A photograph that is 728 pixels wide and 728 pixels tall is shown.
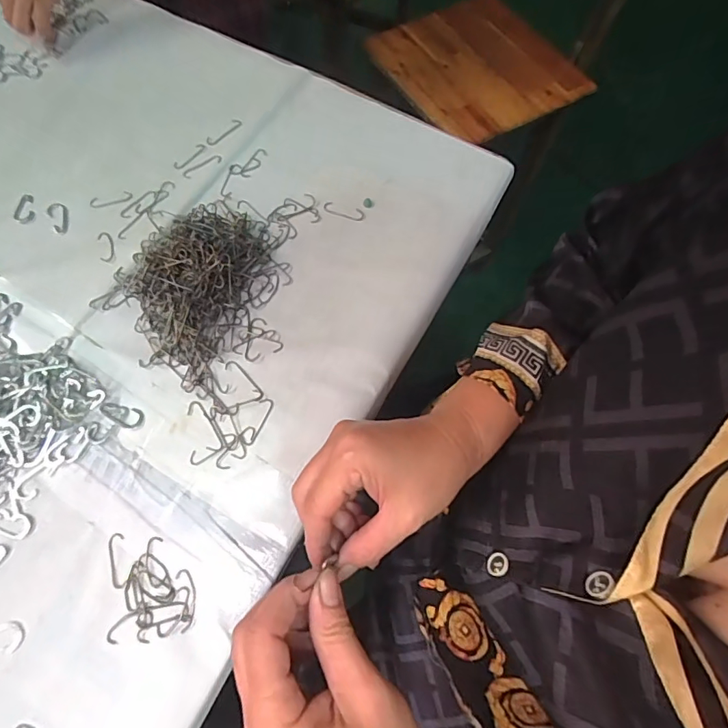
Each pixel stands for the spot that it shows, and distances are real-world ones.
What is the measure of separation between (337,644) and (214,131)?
19.06 inches

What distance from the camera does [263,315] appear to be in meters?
0.420

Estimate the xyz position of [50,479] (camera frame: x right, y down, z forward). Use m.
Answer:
(-0.246, 0.089, 0.358)

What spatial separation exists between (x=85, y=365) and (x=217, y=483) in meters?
0.158

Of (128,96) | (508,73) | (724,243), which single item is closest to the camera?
(724,243)

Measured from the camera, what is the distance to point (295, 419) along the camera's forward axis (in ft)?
1.291

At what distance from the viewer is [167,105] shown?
484 millimetres

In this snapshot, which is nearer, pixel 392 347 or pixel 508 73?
pixel 392 347

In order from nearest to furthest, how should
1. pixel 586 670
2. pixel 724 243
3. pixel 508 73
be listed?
pixel 724 243, pixel 586 670, pixel 508 73

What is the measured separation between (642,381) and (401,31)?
2.744 feet

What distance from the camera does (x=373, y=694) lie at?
0.736ft

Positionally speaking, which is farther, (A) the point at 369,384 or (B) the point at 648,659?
(A) the point at 369,384

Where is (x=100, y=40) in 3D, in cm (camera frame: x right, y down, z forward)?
(-32.3, -39.6, 51.6)

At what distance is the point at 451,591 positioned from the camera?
378 millimetres

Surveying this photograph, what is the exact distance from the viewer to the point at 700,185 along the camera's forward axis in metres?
0.241

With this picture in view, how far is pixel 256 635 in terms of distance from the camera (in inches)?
9.01

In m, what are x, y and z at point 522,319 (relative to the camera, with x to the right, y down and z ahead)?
(0.110, -0.034, 0.342)

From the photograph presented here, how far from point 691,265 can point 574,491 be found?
0.397 ft

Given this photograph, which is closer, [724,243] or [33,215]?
[724,243]

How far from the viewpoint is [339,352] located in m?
0.411

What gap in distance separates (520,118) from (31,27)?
70.2 cm

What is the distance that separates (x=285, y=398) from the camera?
398mm

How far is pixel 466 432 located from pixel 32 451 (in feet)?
1.089
